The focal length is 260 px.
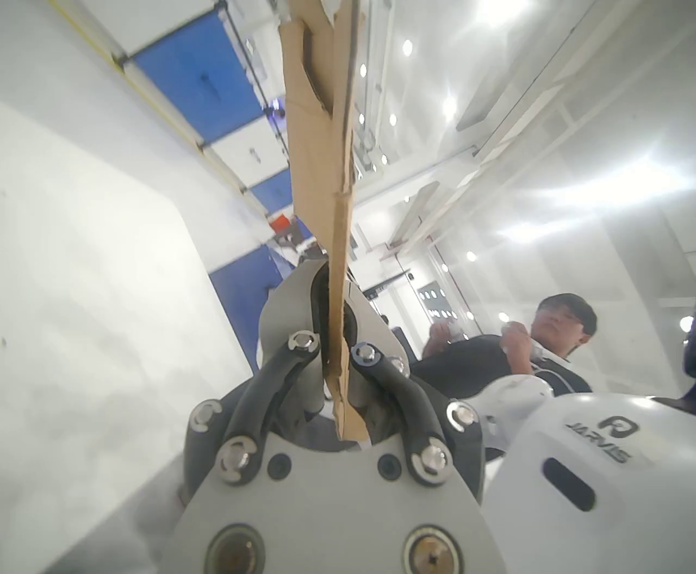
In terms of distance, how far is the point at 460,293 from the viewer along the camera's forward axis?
25.354 feet

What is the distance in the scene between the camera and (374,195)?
654.5cm

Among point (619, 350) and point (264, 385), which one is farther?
point (619, 350)

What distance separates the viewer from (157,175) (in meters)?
2.16

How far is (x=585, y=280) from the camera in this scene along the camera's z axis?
4433mm

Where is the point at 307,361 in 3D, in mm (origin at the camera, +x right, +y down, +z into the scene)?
(-10, 25, 86)

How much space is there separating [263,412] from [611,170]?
578.6 cm

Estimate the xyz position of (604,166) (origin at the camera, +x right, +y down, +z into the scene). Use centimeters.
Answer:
(413.3, -186.5, 370.5)

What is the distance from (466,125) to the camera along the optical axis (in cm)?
548.6

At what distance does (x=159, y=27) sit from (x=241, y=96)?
43.45 inches

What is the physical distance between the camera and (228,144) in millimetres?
3728

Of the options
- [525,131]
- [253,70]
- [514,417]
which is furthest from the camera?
[525,131]

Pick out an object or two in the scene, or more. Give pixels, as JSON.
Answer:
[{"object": "cardboard", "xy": [321, 163]}]

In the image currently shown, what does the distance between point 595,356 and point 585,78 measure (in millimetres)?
4763

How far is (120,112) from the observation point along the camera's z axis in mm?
1966

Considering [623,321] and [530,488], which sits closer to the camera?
[530,488]

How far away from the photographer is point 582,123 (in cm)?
384.5

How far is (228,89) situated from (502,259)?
6334 millimetres
